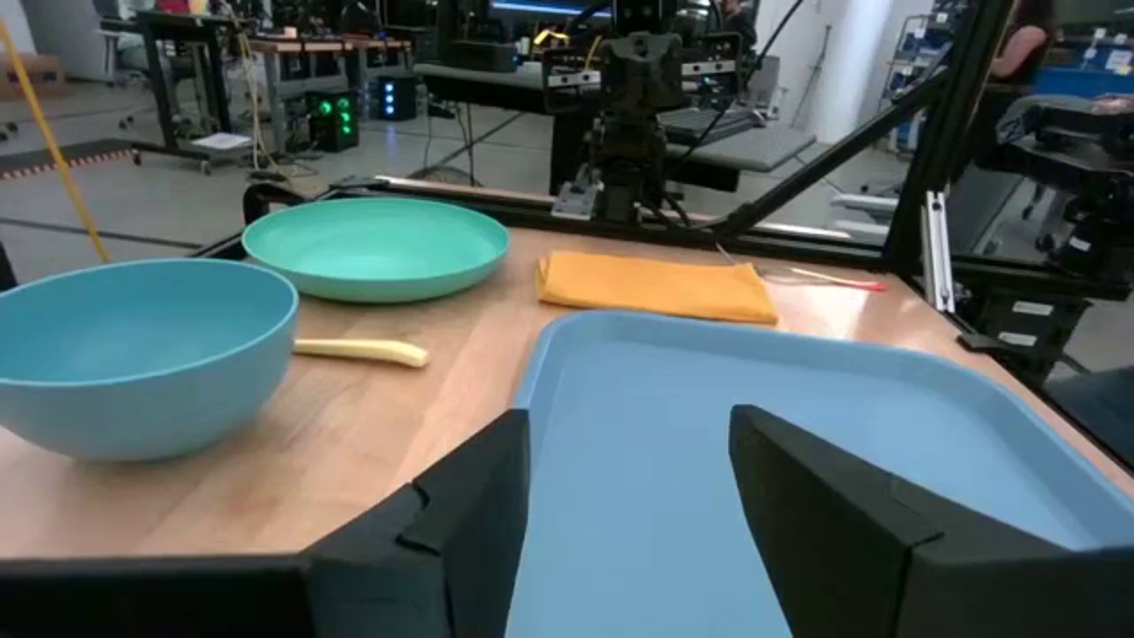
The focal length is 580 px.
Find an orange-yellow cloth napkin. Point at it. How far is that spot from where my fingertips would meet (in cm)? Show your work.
Where the fingertips would meet: at (624, 426), depth ~ 11.0 cm
Orange-yellow cloth napkin: at (585, 280), depth ~ 56.0 cm
Forward = object depth - fingertip depth = 56.0 - 11.0 = 45.0 cm
Right of the fingertips ~ 0.4 cm
Down from the fingertips ~ -6.3 cm
Straight-line distance = sqrt(forward**2 + right**2 + down**2) = sqrt(45.0**2 + 0.4**2 + (-6.3)**2) = 45.4 cm
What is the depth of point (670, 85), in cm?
51.4
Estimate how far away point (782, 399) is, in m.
0.418
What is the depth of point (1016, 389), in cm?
47.0
